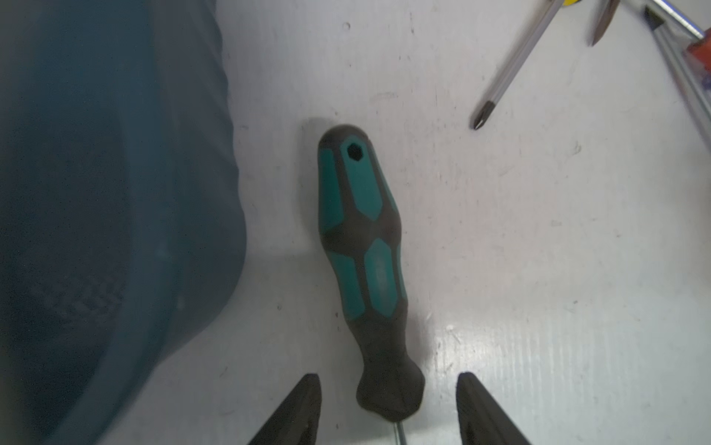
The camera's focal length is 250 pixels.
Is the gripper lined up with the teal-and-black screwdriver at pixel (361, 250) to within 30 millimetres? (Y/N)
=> N.
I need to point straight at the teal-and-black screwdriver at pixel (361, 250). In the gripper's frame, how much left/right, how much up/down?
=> Left: 4 millimetres; up: 47 millimetres.
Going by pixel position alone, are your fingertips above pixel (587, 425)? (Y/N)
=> Y.
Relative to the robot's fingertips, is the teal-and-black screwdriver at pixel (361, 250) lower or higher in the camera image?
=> Higher.
